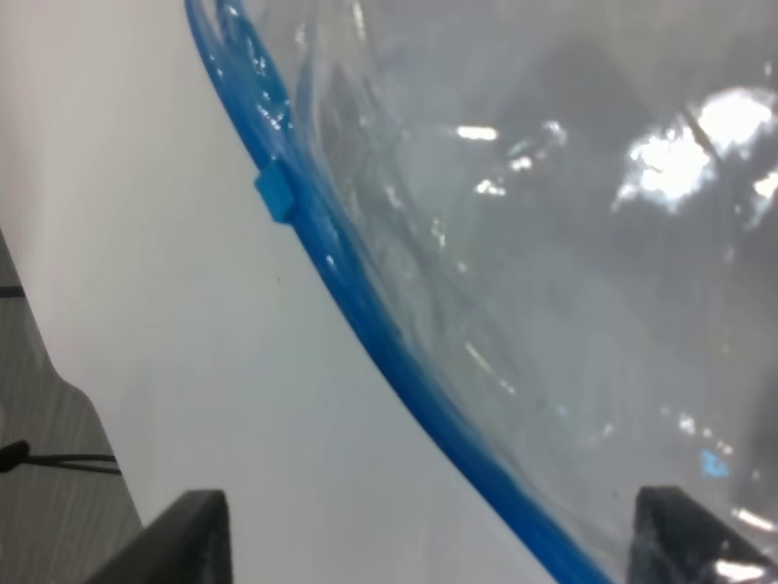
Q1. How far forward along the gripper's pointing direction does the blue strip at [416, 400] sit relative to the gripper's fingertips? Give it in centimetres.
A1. 9.1

